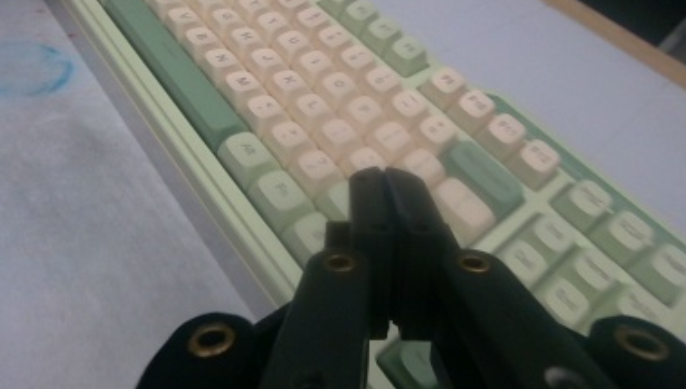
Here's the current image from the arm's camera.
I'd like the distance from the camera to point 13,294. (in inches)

Estimated at 5.5 in.

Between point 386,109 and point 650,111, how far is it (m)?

Roughly 0.227 m.

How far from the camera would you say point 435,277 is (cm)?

Depth: 7.6 cm.

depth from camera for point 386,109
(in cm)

Roughly 18.4 cm from the viewpoint.

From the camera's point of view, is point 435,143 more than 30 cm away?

No.

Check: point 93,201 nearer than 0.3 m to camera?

Yes.

